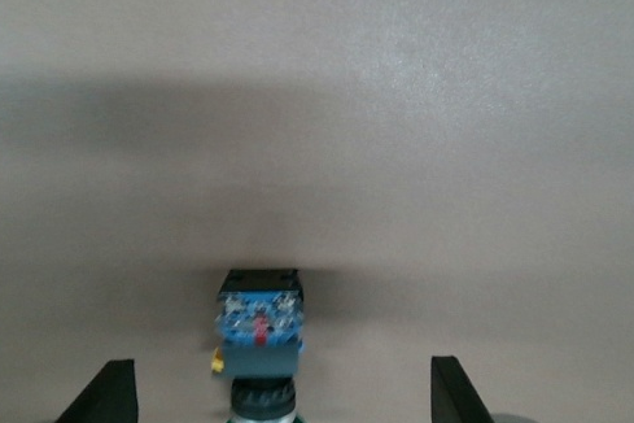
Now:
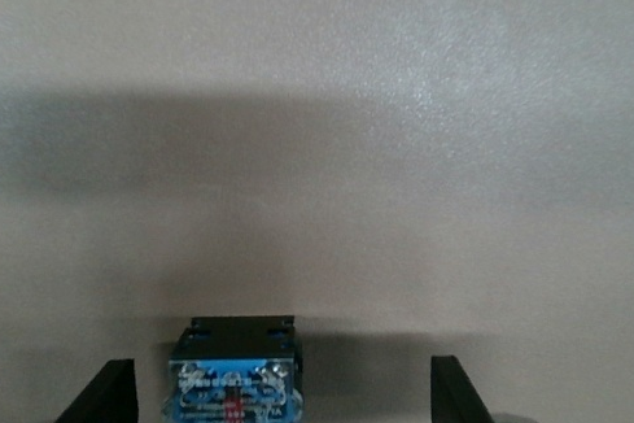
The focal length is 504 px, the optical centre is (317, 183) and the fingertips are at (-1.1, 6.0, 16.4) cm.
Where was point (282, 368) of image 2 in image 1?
[291, 297]
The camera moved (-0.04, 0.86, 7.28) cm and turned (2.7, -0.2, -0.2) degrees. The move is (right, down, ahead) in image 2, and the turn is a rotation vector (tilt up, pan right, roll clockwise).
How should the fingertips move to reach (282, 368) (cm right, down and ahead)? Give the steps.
In image 1: (291, 297)
Lens distortion: small
Corrected for the turn = (291, 297) rotated by (-2.7, 0.2, 0.2) degrees = (292, 322)
Parallax in y = 322 - 368 = -46 px
Pixels from centre = 322 - 183 = 139 px
Depth = (focal length * move down - pixels from centre * move ahead) / parallax = (504 * 0.86 - 139 * 7.28) / (-46) = (433.44 - 1011.92) / (-46) = -578.48 / (-46) = 12.6 cm
Right of the camera = (x - centre x) * depth / focal length = (282 - 317) * 12.6 / 504 = -0.9 cm
Down from the camera = (y - centre y) * depth / focal length = (368 - 183) * 12.6 / 504 = 4.6 cm
From the fingertips = (right, down, depth) - fingertips = (-0.9, 4.6, 12.6) - (-1.1, 6.0, 16.4) = (0.2, -1.4, -3.8) cm
Between the fingers? no
